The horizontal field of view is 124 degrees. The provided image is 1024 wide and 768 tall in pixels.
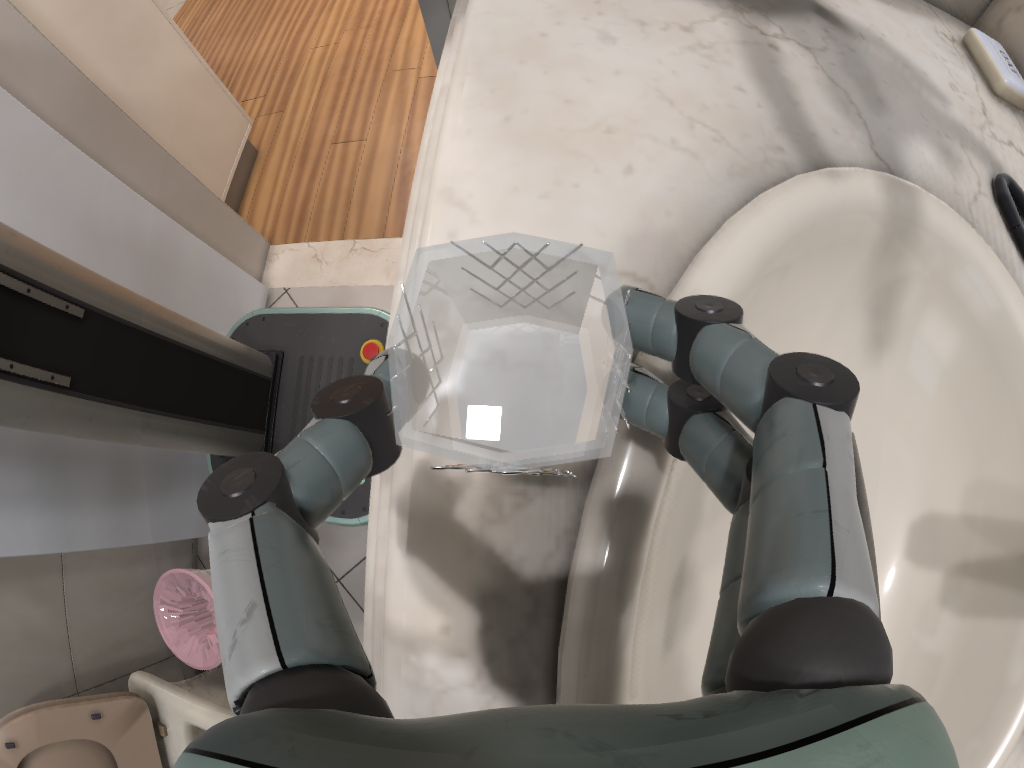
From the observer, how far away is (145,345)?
50.6 cm

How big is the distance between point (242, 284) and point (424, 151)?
101.9 cm

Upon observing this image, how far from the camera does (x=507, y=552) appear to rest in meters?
0.169

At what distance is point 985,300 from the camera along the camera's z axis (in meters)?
0.175

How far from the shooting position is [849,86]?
19.9cm

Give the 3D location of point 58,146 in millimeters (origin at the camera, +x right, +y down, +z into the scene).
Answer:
(-727, -381, 437)

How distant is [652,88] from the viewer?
20.3 centimetres

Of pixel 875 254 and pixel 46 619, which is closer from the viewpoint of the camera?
pixel 875 254

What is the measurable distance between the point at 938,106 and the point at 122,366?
86.5 cm

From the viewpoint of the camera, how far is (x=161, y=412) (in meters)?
0.543

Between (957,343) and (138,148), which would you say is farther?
(138,148)

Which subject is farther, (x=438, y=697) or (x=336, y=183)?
(x=336, y=183)

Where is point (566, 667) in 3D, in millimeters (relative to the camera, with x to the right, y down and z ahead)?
(20, 105, 153)

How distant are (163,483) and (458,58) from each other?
0.994 meters

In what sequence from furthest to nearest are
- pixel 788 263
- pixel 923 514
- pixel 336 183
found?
pixel 336 183 → pixel 923 514 → pixel 788 263

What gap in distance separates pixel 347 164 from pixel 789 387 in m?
1.442

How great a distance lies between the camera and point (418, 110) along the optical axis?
1.260 m

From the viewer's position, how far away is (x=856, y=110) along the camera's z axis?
196mm

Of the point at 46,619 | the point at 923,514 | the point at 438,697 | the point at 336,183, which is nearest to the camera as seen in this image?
the point at 438,697

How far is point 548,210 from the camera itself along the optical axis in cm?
19.3

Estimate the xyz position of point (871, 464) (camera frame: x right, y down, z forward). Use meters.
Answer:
(0.250, 0.056, 0.259)

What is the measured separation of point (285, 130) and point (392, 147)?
437 mm

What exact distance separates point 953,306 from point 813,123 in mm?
140
